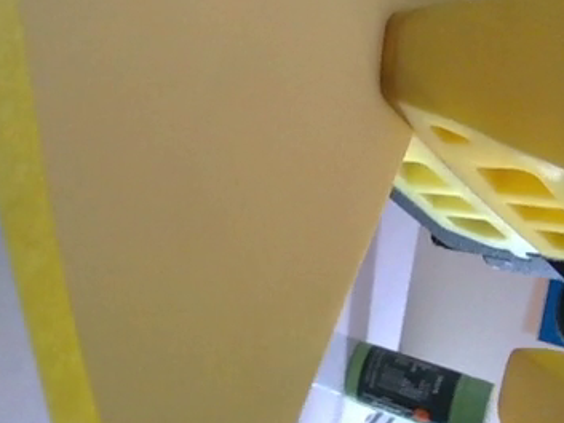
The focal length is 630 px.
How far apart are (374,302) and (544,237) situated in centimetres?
45.3

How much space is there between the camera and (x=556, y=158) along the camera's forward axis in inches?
3.80

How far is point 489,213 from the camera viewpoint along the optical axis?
4.90 inches

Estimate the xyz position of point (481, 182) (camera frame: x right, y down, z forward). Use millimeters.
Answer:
(35, -5, 114)

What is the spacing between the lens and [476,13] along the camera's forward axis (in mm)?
98

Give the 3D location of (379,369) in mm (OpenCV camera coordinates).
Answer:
(78, 127, 532)

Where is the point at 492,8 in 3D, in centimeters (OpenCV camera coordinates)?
(3.3, -3.2, 9.8)

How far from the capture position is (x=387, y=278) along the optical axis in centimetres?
59.4

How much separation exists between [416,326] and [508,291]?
0.109 m

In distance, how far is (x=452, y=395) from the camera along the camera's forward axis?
0.507 metres

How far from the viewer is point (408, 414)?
515mm

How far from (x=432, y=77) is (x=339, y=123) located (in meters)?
0.017

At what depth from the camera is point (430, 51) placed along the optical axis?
0.100m

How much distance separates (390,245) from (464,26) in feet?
1.612

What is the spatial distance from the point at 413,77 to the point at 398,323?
0.587 metres

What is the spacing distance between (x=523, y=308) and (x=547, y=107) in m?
0.635

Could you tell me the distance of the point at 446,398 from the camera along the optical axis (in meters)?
0.508

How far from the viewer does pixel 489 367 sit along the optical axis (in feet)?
2.328
